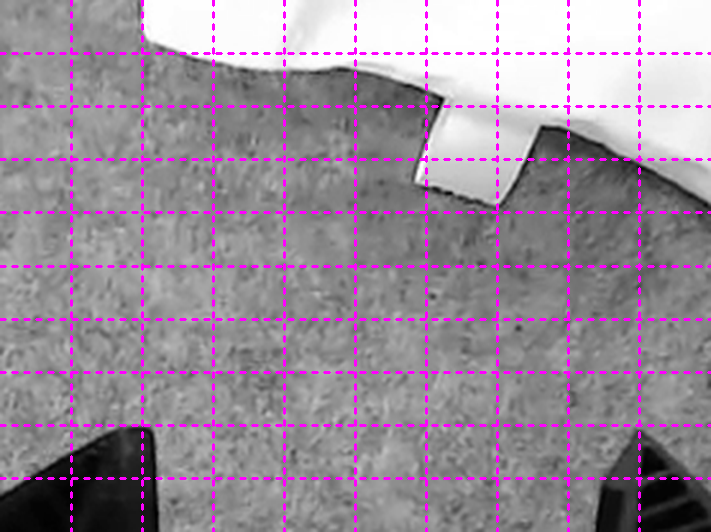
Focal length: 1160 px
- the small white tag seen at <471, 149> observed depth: 18 cm.
